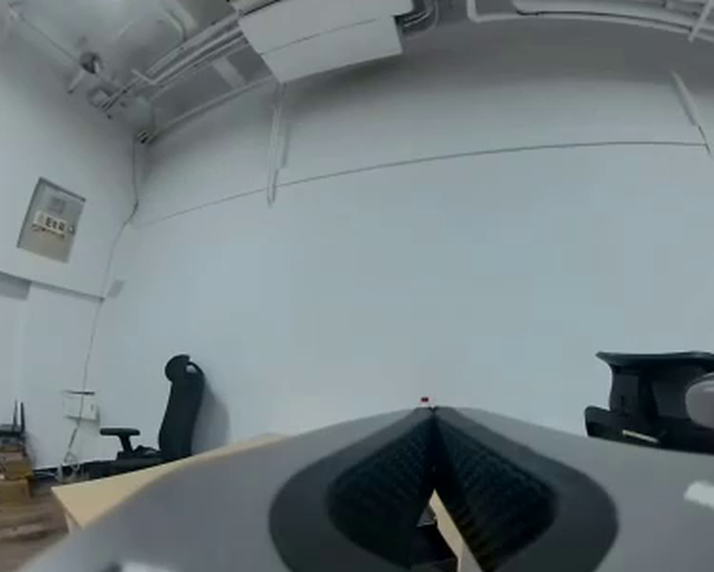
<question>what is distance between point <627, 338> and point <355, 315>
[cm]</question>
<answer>Roughly 126.8 cm</answer>
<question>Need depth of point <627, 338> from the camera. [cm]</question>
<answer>Roughly 86.3 cm</answer>
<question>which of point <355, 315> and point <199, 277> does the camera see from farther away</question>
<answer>Point <199, 277></answer>
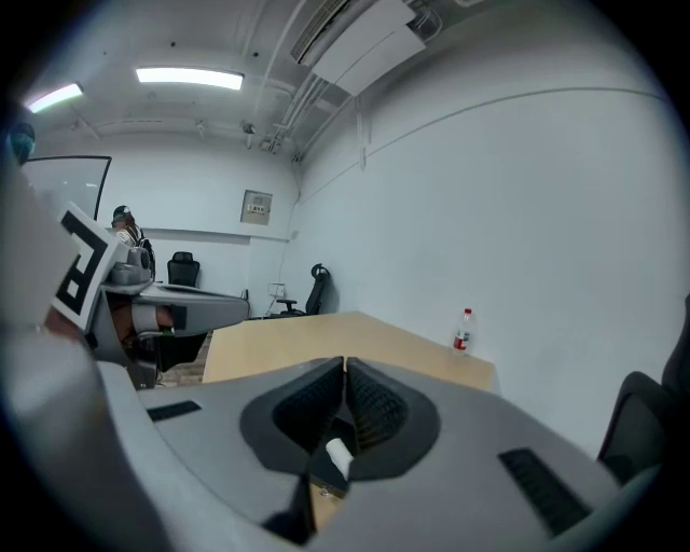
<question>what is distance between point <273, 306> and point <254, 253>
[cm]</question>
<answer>Roughly 99.2 cm</answer>
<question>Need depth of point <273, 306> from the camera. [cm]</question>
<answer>Roughly 277.7 cm</answer>
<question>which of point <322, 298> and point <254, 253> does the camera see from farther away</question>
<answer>Point <254, 253></answer>
